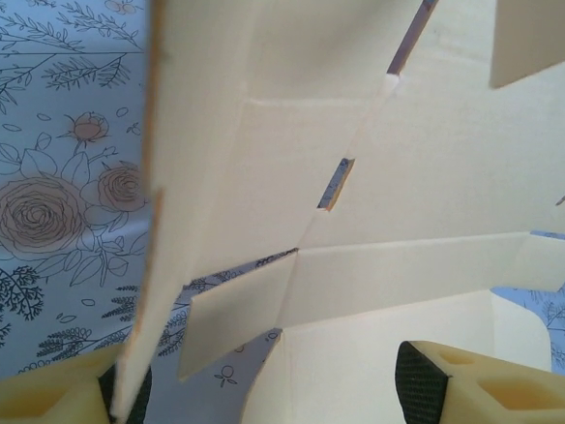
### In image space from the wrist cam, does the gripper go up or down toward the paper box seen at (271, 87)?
Up.

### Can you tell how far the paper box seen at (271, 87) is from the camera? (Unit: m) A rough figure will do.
~0.08m.

